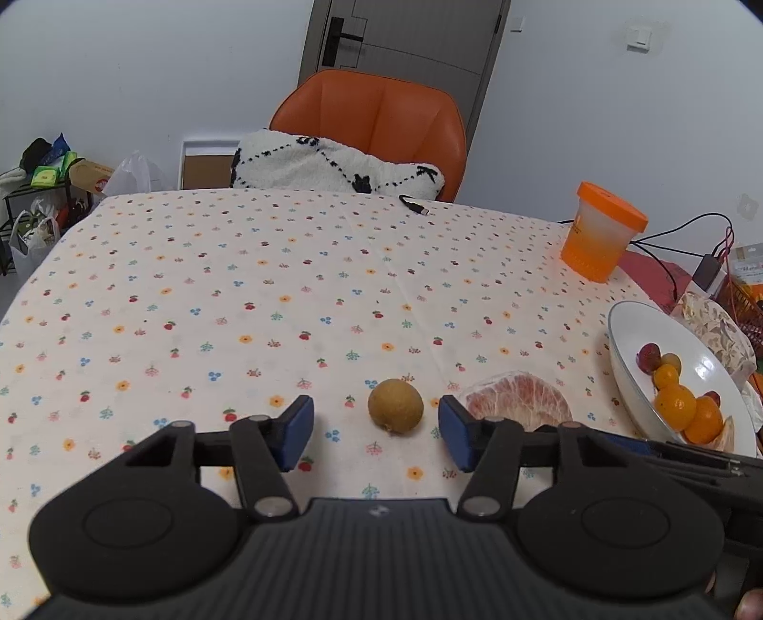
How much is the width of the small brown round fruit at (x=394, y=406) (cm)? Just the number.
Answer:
2.8
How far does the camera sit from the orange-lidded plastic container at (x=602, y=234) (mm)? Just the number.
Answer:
350
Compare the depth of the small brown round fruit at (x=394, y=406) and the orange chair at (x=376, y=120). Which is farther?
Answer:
orange chair
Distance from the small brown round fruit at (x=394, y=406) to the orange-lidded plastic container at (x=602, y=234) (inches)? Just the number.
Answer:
13.6
